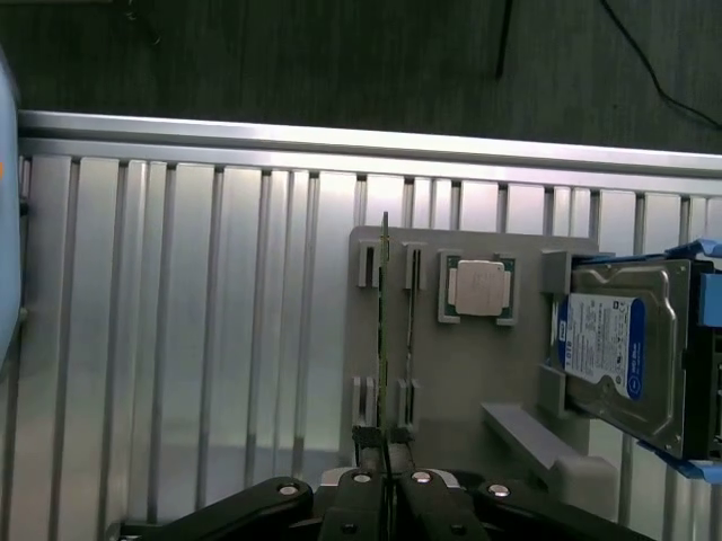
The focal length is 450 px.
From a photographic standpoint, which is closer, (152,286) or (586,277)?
(586,277)

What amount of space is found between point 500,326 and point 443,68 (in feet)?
3.498

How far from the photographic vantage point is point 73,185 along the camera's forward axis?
1.208 feet

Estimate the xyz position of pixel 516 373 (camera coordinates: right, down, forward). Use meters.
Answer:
(0.129, 0.081, 0.365)

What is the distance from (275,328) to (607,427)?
0.295 meters

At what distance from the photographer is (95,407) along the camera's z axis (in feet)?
1.198

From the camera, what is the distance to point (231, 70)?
1203 mm

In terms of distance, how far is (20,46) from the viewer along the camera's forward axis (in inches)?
47.38

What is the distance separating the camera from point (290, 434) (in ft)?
1.206

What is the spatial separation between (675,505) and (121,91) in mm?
1415

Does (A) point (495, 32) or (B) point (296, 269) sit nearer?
(B) point (296, 269)

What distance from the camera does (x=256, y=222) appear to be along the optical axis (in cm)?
37.0

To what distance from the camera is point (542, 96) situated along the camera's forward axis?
4.058 ft

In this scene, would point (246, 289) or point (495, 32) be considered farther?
point (495, 32)

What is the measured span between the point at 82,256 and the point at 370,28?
3.661ft

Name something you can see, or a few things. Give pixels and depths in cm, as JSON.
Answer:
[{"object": "slatted metal table", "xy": [202, 338], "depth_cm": 36.8}, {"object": "processor", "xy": [478, 285], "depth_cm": 35.2}, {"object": "grey holder", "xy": [473, 372], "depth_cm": 36.4}]

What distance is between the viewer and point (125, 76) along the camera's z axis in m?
1.197

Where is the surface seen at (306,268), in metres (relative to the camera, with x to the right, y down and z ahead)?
(-0.045, -0.006, 0.372)
